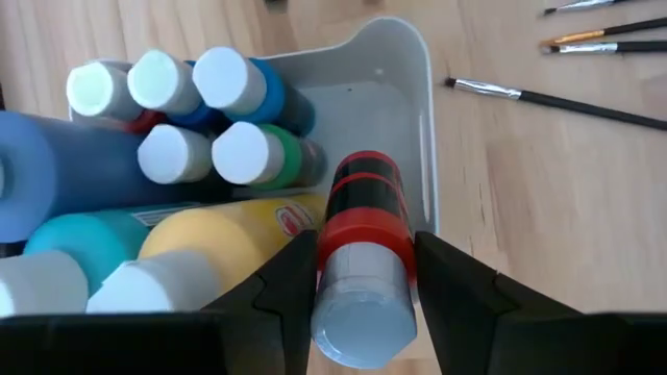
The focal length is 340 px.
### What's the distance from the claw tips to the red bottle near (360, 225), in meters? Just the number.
0.017

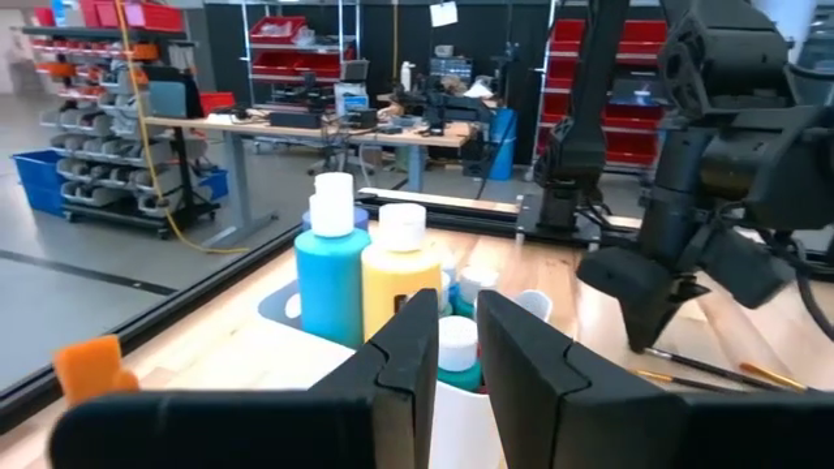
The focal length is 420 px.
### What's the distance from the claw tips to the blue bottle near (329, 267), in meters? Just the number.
0.162

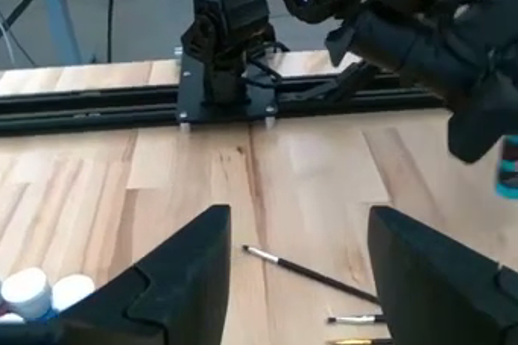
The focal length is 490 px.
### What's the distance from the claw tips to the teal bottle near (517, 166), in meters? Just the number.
0.409

